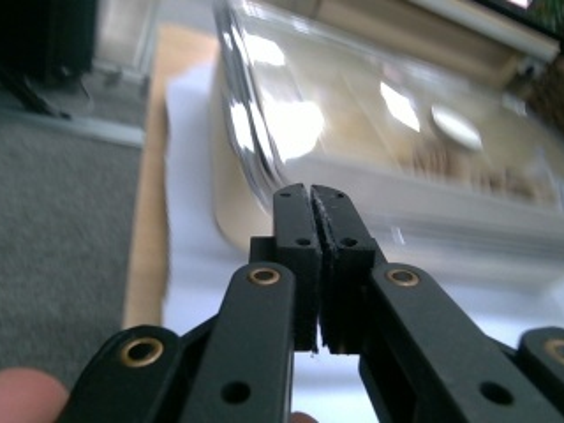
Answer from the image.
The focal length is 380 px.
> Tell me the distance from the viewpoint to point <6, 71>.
1120 mm
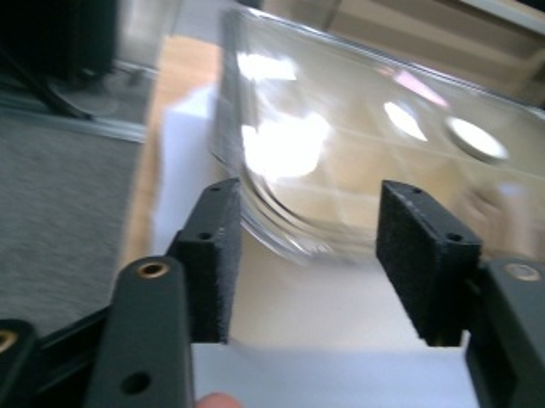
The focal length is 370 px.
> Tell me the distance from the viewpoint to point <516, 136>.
274 mm
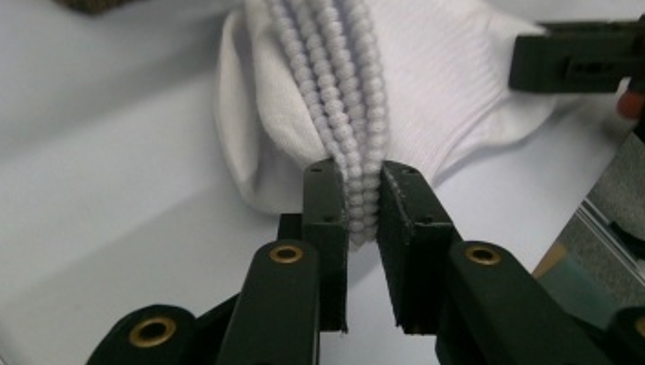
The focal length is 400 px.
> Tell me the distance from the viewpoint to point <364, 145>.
102 mm
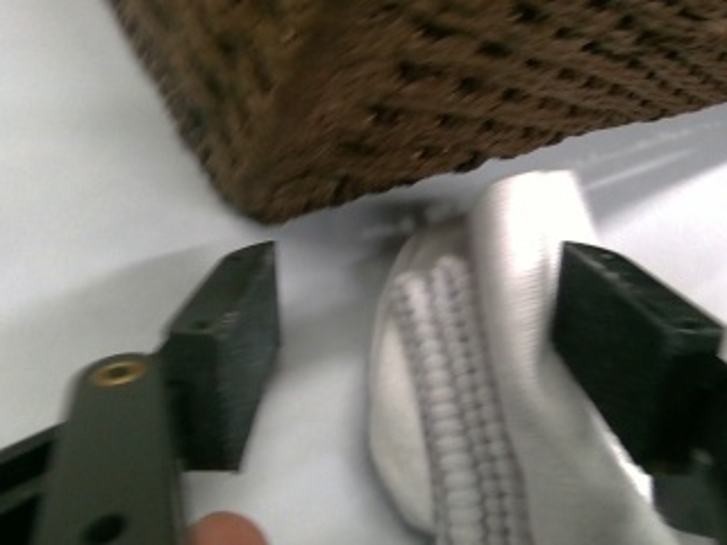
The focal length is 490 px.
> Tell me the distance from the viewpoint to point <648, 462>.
75 mm
